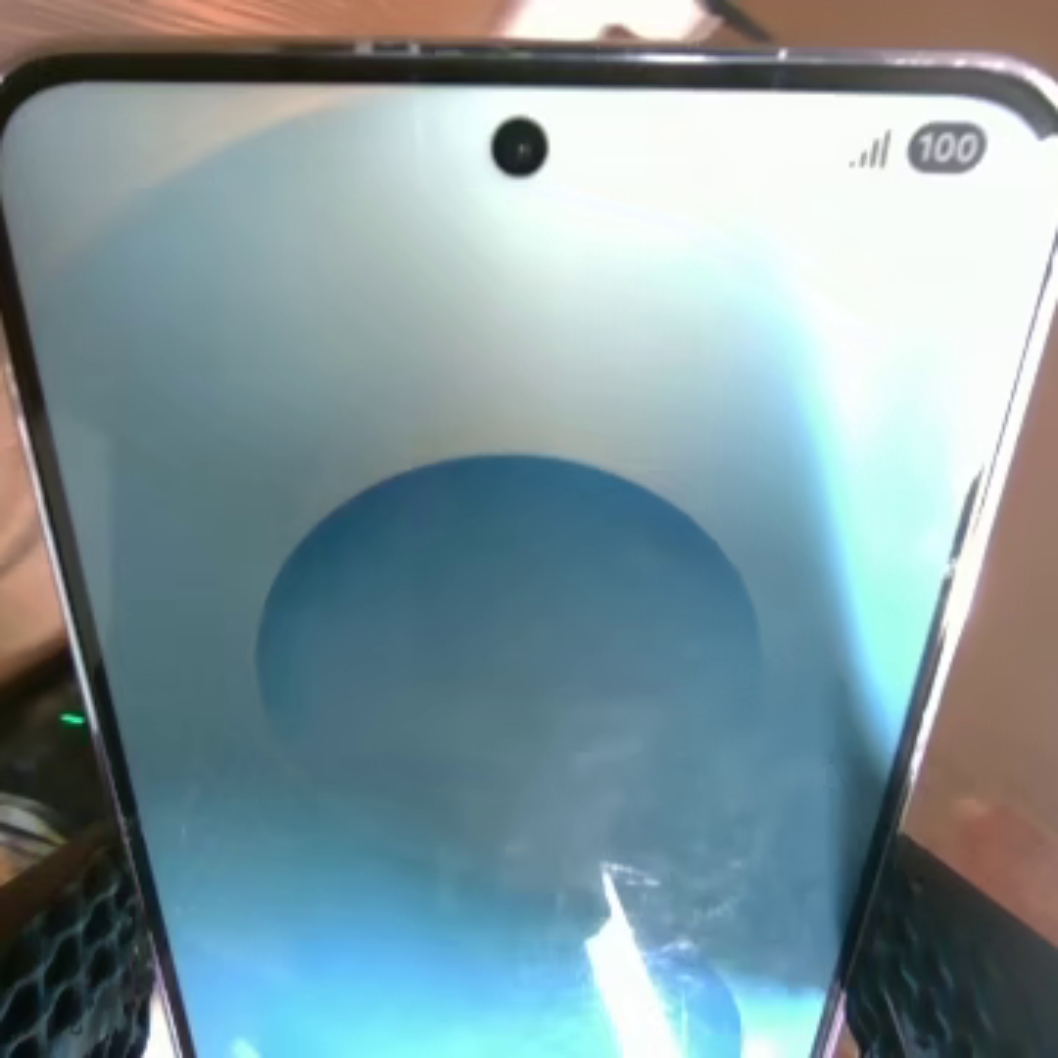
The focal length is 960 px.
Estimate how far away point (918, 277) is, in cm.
6.5
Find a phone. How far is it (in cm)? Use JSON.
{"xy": [521, 336], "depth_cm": 6.8}
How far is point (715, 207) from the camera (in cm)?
6.3
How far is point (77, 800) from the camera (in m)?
0.486
